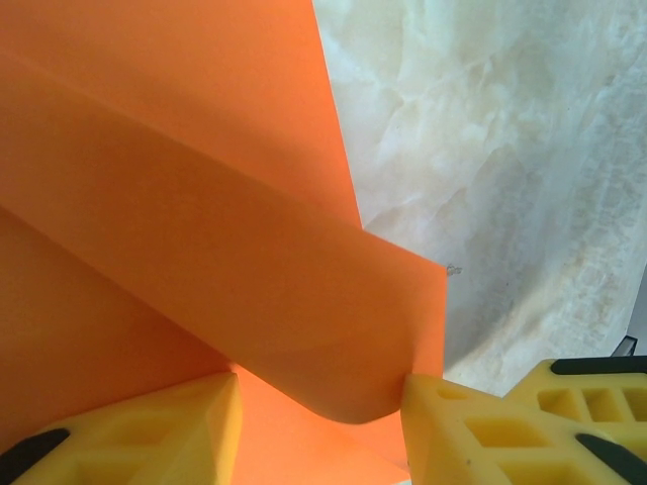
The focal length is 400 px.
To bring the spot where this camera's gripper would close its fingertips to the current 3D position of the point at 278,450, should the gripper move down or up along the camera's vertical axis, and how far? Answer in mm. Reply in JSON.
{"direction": "down", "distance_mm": 22}

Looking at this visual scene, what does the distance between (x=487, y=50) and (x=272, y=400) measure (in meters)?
0.125

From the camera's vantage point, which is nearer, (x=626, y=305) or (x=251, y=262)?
(x=251, y=262)

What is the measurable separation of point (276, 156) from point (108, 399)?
0.187 ft

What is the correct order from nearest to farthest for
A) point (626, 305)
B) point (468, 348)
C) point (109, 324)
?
1. point (109, 324)
2. point (468, 348)
3. point (626, 305)

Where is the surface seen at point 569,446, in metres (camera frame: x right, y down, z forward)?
(0.039, 0.031, 0.060)

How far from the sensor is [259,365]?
0.279ft

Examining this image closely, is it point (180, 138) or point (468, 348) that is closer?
point (180, 138)

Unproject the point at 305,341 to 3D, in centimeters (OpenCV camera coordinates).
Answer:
(-0.2, 2.1, 8.8)

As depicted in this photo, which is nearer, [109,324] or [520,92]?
[109,324]

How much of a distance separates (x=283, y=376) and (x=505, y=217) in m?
0.126

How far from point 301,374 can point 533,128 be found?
0.471 feet

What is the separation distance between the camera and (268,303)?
0.266 feet

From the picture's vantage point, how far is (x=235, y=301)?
77mm

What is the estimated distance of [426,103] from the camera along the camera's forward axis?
0.373ft

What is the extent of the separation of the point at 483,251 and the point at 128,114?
5.59 inches

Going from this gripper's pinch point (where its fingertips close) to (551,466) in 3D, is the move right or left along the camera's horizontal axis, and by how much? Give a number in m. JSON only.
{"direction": "right", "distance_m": 0.034}

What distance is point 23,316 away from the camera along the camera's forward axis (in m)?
0.061

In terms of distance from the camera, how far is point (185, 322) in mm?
74

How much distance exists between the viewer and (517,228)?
18.0 cm

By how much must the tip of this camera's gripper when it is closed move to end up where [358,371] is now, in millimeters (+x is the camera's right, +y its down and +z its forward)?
(9, -3, 4)

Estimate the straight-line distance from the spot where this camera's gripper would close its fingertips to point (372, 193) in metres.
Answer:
0.053

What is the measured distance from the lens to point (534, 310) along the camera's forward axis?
22.6cm

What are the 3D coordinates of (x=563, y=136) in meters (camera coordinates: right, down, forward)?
(0.119, -0.053, 0.190)

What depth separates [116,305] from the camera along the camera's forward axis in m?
0.069

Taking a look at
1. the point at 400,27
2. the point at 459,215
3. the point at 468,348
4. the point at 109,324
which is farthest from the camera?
the point at 468,348

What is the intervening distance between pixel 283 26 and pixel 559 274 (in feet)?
0.764
